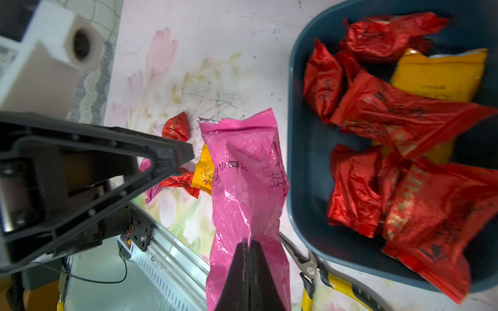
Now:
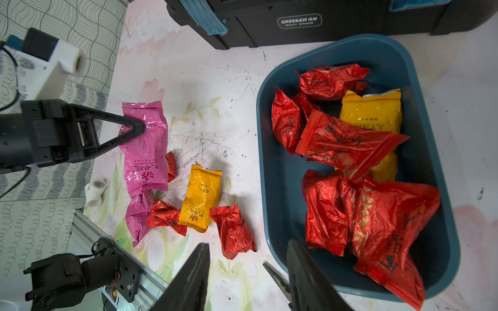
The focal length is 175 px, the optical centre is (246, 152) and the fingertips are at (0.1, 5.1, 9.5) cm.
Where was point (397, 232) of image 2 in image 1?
[451, 222]
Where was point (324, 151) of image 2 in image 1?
[366, 122]
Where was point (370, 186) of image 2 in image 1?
[420, 167]
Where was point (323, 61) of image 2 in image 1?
[381, 8]
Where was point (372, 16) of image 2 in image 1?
out of view
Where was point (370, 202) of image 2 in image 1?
[418, 185]
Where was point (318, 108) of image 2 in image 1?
[365, 70]
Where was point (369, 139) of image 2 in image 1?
[436, 110]
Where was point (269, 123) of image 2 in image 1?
[300, 85]
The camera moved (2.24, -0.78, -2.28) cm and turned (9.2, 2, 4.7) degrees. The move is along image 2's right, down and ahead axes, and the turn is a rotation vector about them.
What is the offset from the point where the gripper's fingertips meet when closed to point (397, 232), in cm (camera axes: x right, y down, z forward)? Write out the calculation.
Match in image 1: (451, 222)
Lens distortion: small
With the camera's turn undone = (451, 222) rotated by (-9.2, -2, -4.7) degrees = (457, 235)
Disparity in x = 457 - 397 = 60 px
Pixels from centre = 457 - 246 = 211 px
Depth = (focal length · move right - pixels from centre · move ahead) / disparity = (175 · 2.24 - 211 · (-2.28)) / 60 = (392 - (-481.08)) / 60 = 873.08 / 60 = 14.6 cm
Right of the camera ≈ 12.7 cm
Down from the camera ≈ 6.3 cm
Offset = (right, down, depth) - fingertips = (12.7, 6.3, 14.6) - (0.1, 5.1, 9.5) = (12.6, 1.2, 5.1) cm
Would closing now pinch that exact spot? no
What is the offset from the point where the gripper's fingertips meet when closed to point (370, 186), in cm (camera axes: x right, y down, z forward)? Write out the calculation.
Match in image 1: (420, 167)
Lens distortion: small
With the camera's turn undone = (420, 167) rotated by (-9.2, -2, -4.7) degrees = (413, 181)
Disparity in x = 413 - 370 = 43 px
Pixels from centre = 413 - 246 = 167 px
Depth = (focal length · move right - pixels from centre · move ahead) / disparity = (175 · 2.24 - 167 · (-2.28)) / 43 = (392 - (-380.76)) / 43 = 772.76 / 43 = 18.0 cm
Right of the camera ≈ 12.8 cm
Down from the camera ≈ 3.3 cm
Offset = (right, down, depth) - fingertips = (12.8, 3.3, 18.0) - (0.1, 5.1, 9.5) = (12.7, -1.8, 8.5) cm
Would closing now pinch that exact spot? no
